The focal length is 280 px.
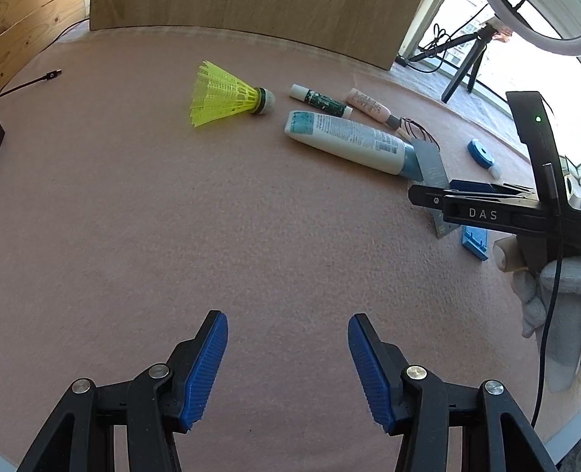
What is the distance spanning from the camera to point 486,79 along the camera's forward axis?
1.613ft

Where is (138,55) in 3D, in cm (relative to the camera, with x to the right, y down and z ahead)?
(-20.5, -24.7, 27.7)

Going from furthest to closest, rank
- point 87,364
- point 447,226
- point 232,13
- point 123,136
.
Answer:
1. point 232,13
2. point 447,226
3. point 123,136
4. point 87,364

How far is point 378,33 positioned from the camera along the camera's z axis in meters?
0.342

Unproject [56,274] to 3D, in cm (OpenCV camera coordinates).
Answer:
(-16.8, 2.7, 14.7)

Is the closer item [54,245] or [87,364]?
[87,364]

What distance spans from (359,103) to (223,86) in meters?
0.165

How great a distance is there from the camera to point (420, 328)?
19.6 cm

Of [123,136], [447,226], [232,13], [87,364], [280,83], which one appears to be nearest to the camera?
[87,364]

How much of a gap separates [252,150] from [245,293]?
4.93 inches

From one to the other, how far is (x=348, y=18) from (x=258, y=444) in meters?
0.516

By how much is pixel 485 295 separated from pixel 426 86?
15.30 inches

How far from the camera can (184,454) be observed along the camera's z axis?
0.122m

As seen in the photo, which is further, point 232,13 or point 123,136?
point 232,13

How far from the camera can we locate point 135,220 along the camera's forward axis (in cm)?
18.2

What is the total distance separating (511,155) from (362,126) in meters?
0.397

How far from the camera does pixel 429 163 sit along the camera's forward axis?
24.8 centimetres

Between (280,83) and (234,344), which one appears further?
(280,83)

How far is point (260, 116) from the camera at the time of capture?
0.845 feet

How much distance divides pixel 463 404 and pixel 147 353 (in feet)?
0.546

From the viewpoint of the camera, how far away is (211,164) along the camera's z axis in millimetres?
219

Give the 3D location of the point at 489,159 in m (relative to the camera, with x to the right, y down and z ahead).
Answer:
(0.299, -0.118, 0.329)

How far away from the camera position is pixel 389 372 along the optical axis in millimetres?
75
